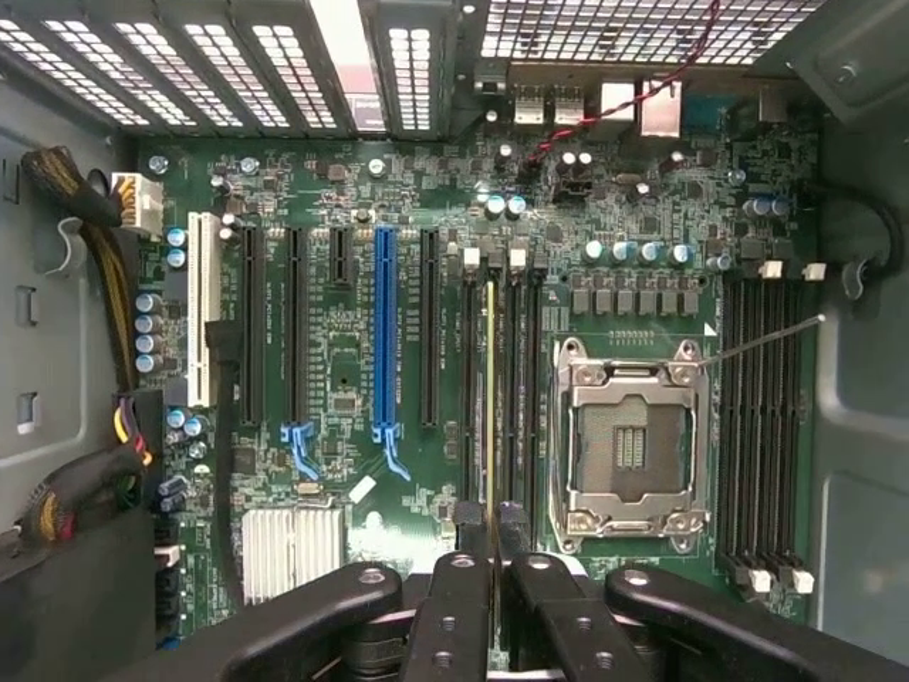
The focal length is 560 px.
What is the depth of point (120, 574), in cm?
21.4
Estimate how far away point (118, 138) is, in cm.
24.9
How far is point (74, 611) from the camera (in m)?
0.19
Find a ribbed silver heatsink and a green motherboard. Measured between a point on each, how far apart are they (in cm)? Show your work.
Ribbed silver heatsink: at (297, 549), depth ≈ 25.8 cm
Green motherboard: at (354, 411), depth ≈ 26.3 cm
Offset across the image ≈ 6.8 cm
Depth offset = 26.3 − 25.8 = 0.5 cm
Total distance = √(offset across the image² + depth offset²) = √(6.8² + 0.5²) = 6.8 cm
